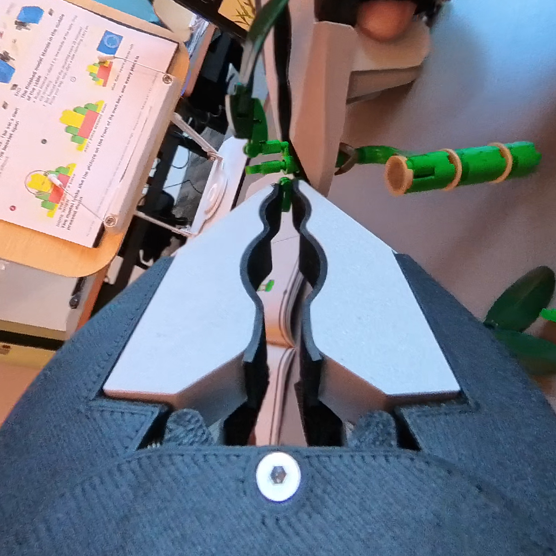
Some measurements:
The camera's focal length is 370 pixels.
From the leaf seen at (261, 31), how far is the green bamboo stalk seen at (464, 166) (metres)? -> approximately 0.093 m
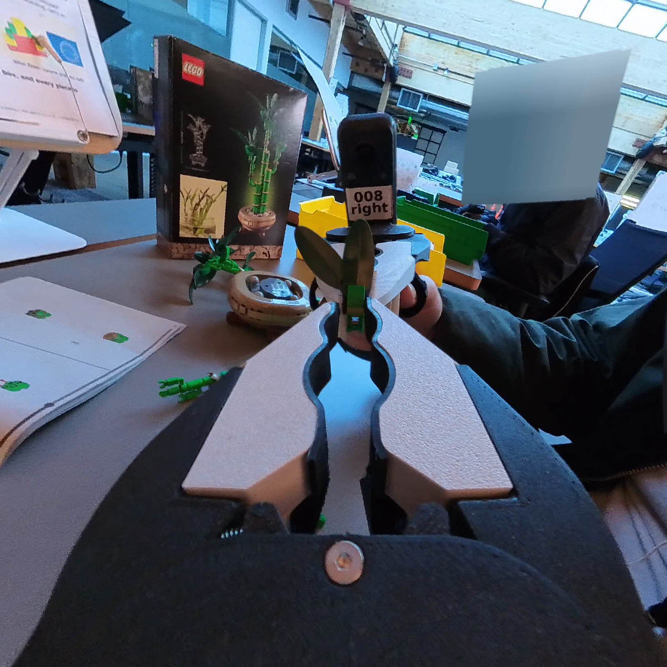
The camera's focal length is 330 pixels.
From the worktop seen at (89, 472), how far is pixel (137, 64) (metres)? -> approximately 5.320 m
